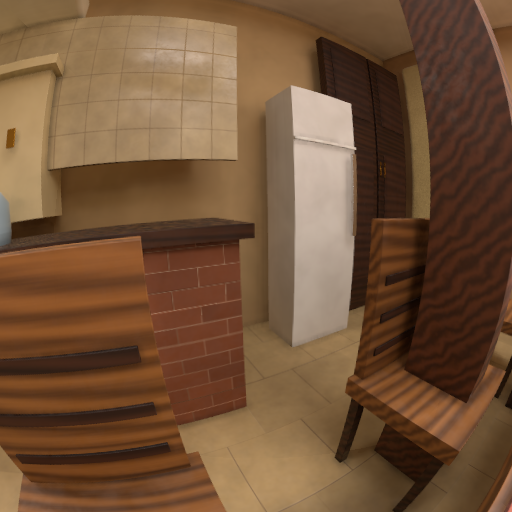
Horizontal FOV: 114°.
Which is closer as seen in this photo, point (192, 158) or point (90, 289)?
point (90, 289)

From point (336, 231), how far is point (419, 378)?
1.262m

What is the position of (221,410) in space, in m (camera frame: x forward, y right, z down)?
(1.154, -0.177, 0.794)

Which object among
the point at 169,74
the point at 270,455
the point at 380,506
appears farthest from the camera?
the point at 169,74

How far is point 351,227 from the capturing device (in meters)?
1.783

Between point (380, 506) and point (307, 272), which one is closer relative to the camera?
point (380, 506)

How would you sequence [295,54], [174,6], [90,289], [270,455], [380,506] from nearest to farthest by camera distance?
[90,289]
[380,506]
[270,455]
[174,6]
[295,54]

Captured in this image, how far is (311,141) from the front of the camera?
1.560 meters

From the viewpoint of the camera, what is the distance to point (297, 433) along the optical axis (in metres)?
1.017

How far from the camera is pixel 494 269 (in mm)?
461

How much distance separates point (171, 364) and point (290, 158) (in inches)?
53.72

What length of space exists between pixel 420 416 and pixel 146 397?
69.8 centimetres

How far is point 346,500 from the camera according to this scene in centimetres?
61.9

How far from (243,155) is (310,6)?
1.714m

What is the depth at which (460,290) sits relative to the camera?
559mm

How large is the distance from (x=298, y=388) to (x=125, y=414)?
1219mm

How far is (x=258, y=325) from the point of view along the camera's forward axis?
2181mm

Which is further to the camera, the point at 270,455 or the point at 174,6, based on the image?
the point at 174,6

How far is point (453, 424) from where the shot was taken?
45.1cm

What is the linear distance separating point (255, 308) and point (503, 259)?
1899mm

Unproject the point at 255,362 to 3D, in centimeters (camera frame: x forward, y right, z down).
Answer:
(163.9, -0.3, 71.8)

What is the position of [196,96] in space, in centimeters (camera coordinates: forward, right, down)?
(126.9, -34.4, -92.3)

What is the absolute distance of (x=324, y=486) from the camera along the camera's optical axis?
0.705m
